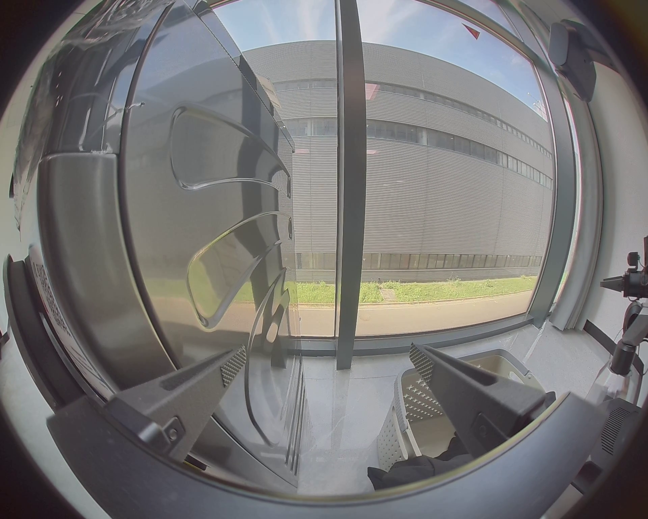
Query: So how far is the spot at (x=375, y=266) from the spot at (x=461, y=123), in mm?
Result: 779 millimeters.
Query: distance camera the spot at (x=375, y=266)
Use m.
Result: 0.754 meters.
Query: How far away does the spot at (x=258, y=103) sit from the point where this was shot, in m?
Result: 0.170 meters.
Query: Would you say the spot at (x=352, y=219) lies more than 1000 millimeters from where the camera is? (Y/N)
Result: N.
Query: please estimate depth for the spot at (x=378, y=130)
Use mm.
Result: 567 millimeters.
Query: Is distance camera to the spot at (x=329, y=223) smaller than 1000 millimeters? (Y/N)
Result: Y.
